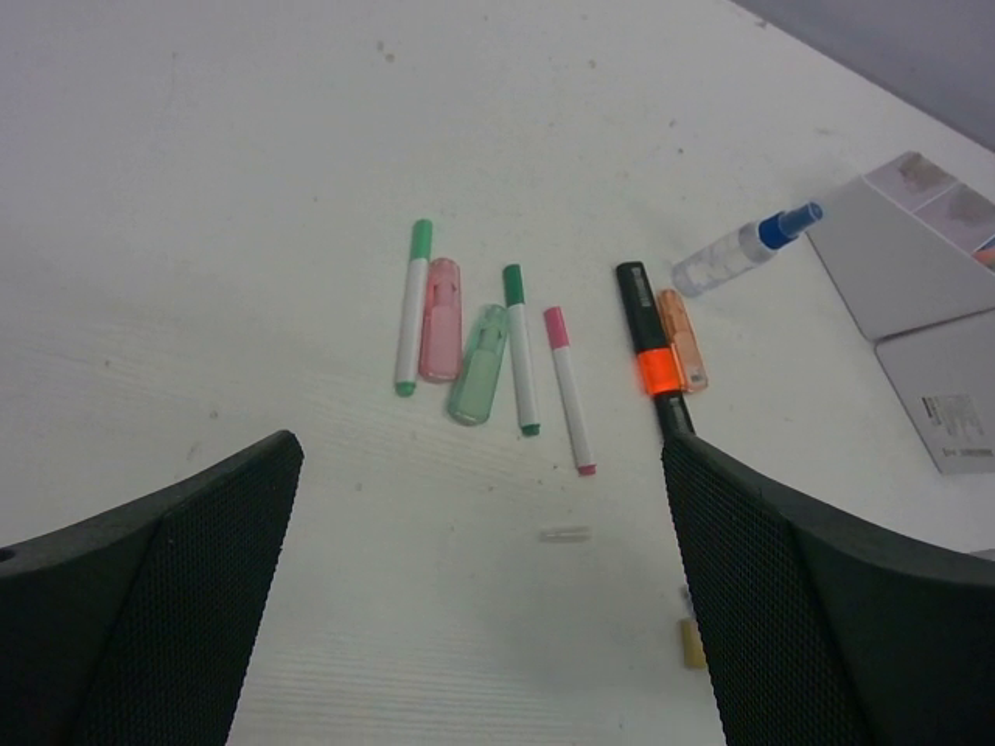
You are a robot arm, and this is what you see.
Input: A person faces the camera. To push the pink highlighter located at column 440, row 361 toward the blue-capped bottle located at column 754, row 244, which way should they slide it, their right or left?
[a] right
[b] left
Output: b
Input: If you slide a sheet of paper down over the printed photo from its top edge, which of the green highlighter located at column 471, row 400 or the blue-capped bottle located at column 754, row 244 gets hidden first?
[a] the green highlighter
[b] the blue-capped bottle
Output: b
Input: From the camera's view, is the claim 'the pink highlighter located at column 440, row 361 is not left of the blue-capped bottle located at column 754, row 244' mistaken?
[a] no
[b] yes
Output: b
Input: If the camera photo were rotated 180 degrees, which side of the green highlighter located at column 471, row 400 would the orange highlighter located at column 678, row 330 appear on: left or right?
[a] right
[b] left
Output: b
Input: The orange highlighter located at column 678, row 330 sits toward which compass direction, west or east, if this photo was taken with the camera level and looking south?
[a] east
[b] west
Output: b
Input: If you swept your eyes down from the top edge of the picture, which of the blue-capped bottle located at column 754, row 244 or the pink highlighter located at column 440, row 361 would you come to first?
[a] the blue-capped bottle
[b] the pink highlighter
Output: a
